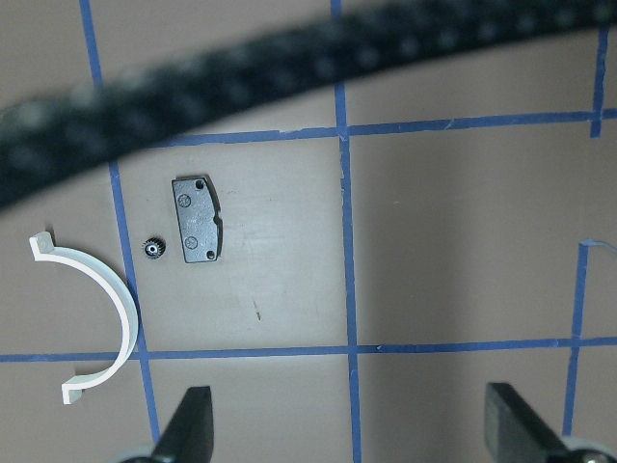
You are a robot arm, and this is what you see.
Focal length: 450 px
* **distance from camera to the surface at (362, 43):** 11cm
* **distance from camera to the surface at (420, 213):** 46cm
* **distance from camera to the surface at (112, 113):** 10cm
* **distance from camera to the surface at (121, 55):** 44cm
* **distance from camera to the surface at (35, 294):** 51cm
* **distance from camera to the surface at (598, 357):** 49cm
